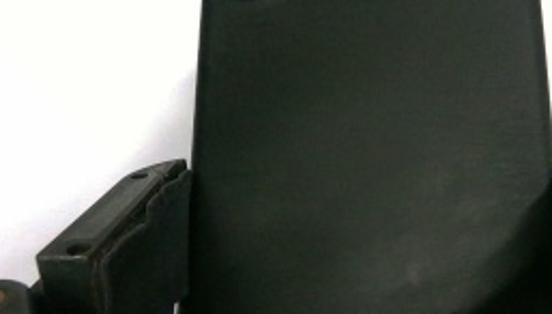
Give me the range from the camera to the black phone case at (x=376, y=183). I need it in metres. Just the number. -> 0.086
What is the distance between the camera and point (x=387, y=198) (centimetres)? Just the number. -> 8.5
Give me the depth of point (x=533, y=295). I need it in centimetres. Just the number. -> 7.9
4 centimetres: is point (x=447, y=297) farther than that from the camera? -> yes
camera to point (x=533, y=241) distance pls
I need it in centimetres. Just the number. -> 8.0
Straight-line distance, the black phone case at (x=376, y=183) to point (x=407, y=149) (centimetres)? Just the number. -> 0.9
